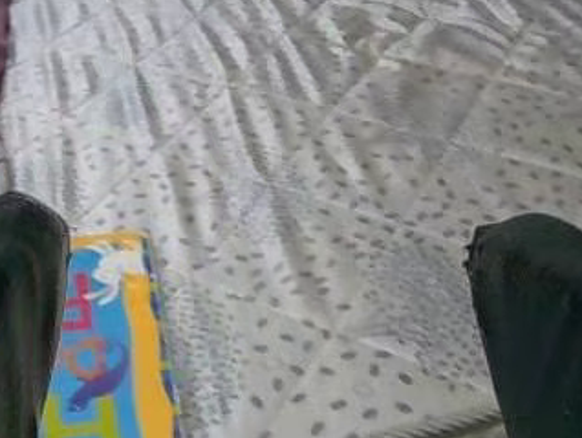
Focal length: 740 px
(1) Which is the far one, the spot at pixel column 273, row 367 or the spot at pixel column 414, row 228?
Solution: The spot at pixel column 414, row 228
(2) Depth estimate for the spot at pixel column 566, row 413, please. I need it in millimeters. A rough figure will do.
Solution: Approximately 81 mm
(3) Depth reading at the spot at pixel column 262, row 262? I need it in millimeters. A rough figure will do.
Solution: Approximately 466 mm
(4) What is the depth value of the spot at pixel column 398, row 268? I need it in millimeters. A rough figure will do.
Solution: Approximately 461 mm
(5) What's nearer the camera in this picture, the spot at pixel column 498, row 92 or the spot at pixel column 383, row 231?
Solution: The spot at pixel column 383, row 231
